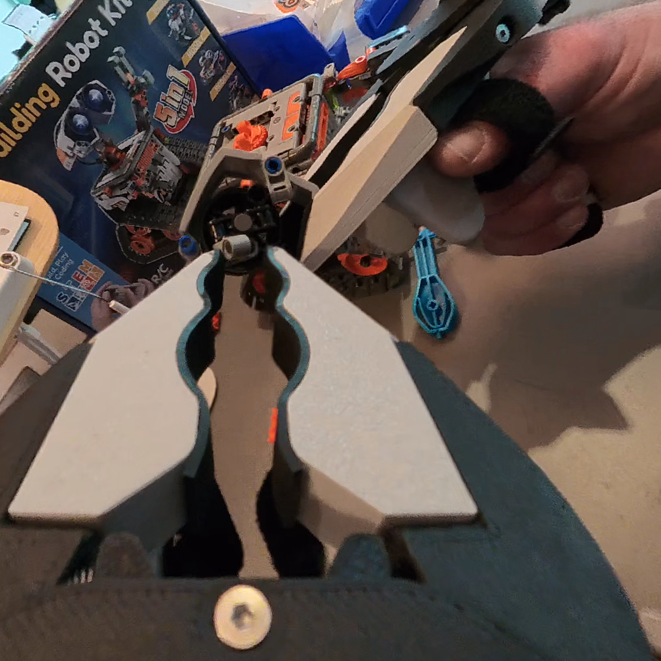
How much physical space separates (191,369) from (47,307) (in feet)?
1.22

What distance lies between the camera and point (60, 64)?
0.33 m

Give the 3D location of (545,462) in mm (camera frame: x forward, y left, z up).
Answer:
(254, -101, -64)

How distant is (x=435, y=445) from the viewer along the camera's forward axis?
0.08 m

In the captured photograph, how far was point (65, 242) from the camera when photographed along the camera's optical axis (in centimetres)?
37.4

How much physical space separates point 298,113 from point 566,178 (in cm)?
17.0

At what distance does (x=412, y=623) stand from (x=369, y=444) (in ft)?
0.09

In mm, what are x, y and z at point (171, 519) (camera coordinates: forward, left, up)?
(70, 25, -29)

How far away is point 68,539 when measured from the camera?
57 millimetres

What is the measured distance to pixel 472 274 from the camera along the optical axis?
0.32 meters

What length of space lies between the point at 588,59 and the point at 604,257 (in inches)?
5.62

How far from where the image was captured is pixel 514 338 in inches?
11.42

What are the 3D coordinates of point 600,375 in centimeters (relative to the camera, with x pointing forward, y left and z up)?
(26.3, -13.2, -2.1)

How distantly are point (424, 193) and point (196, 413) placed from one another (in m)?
0.13

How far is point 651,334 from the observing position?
0.864ft

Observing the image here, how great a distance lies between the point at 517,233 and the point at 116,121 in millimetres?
351

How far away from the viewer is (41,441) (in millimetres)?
67

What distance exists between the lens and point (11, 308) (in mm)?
258
